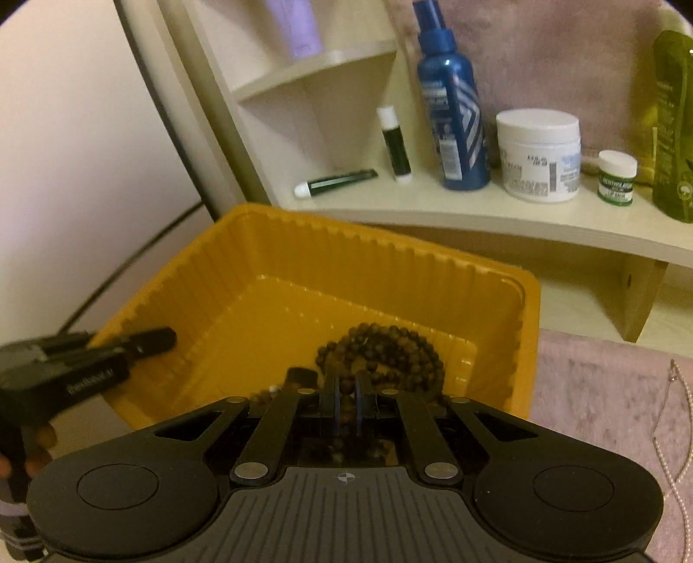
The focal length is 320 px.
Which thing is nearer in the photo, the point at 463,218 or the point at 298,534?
the point at 298,534

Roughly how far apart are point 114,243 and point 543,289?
1.657ft

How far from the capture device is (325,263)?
27.5cm

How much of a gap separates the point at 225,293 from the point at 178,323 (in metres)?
0.06

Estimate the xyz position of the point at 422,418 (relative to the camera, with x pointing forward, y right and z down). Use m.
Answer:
(0.078, 0.020, 0.030)

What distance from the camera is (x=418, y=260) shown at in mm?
231

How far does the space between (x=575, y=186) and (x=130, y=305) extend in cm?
33.9

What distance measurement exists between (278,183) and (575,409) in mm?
318

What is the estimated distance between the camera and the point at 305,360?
0.828 feet

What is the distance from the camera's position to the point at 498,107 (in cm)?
19.7

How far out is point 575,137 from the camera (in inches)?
6.02

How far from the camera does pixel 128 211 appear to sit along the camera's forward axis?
36.0cm

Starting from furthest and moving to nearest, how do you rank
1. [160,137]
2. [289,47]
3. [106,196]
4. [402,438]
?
[160,137] → [106,196] → [289,47] → [402,438]

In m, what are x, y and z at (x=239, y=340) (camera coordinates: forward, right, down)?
(0.273, -0.092, 0.036)

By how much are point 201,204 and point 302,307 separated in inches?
11.35

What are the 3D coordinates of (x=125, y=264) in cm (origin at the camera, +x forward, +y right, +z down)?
(37.2, -30.2, -4.9)

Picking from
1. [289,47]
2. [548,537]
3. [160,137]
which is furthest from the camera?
[160,137]

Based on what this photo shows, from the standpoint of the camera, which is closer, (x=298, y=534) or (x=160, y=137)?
(x=298, y=534)

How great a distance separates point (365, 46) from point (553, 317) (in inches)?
10.37

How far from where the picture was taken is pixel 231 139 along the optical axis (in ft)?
1.28

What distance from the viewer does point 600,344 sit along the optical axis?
19.3 centimetres

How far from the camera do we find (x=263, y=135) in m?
0.27

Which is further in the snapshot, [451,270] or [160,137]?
[160,137]
